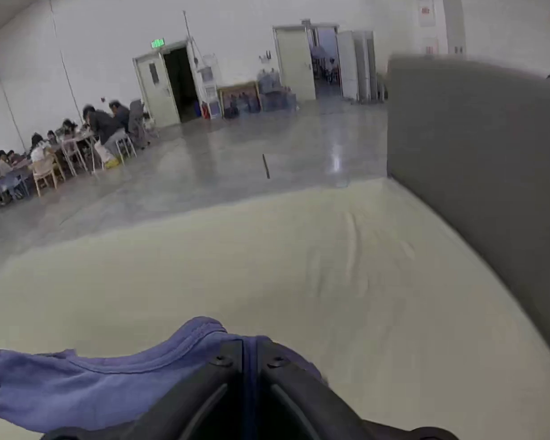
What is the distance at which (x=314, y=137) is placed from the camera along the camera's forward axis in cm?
354.6

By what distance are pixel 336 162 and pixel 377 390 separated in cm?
243.9

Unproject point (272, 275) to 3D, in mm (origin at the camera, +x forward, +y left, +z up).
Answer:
(625, 6, -137)

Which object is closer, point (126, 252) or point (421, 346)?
point (421, 346)

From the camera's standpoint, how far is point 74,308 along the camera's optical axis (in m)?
0.57

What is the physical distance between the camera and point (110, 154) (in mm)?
3787

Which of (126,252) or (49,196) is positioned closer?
(126,252)

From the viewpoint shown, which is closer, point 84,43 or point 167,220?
point 167,220

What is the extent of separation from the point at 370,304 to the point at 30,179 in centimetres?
651.9

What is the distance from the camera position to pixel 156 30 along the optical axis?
15.650 ft

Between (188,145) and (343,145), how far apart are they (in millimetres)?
2594

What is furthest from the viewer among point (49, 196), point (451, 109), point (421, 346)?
point (49, 196)

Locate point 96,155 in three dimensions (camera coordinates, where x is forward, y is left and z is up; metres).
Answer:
(3.885, 3.269, 1.289)

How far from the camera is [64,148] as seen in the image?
12.460 ft

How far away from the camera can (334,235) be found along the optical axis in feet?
2.39

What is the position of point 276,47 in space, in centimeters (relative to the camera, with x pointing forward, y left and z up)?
(562.8, -14.1, 443.7)

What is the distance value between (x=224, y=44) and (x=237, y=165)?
15.152ft

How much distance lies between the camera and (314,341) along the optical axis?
45.8 centimetres

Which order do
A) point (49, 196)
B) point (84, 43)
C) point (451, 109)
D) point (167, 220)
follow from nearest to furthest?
point (451, 109) → point (167, 220) → point (49, 196) → point (84, 43)

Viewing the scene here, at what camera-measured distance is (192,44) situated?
517.7 centimetres

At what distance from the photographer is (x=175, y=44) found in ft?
16.76

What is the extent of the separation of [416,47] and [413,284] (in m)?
8.45

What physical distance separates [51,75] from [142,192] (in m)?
6.15
